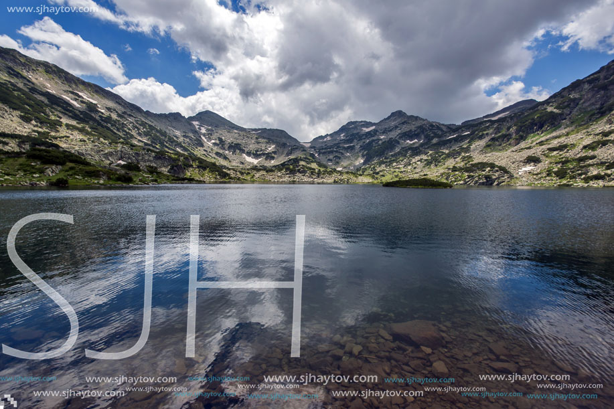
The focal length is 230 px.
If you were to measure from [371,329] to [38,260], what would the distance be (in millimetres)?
38564

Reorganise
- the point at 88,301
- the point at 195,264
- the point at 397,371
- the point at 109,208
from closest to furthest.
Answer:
1. the point at 397,371
2. the point at 88,301
3. the point at 195,264
4. the point at 109,208

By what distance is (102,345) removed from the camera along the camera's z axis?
13.9 metres

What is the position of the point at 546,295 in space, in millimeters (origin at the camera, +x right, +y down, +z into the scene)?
(21221, 8062, 20672)

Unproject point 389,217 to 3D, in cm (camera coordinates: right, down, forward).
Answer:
(2080, 321, 5897)

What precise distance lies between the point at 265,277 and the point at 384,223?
35.1m

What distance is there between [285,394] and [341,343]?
15.6 ft

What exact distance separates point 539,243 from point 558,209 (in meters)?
45.2

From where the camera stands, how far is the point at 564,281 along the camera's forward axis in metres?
23.4

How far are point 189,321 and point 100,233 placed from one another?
123 feet

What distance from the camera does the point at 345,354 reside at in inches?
536

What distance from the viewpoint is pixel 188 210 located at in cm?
6919

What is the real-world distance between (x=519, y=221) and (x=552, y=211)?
75.9 feet

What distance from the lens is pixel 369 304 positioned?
19312mm

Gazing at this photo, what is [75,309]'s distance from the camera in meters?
17.7

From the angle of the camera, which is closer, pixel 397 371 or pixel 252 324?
pixel 397 371

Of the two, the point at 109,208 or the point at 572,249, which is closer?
the point at 572,249

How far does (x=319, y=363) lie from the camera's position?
12883 millimetres

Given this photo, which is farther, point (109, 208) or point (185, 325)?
point (109, 208)

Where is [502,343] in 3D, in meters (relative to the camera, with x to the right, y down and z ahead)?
(12.11, 8.63, 14.46)

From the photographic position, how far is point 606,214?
56.9 m

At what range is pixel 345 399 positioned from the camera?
420 inches

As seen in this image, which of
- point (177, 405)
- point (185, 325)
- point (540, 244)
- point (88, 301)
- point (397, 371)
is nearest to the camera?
point (177, 405)
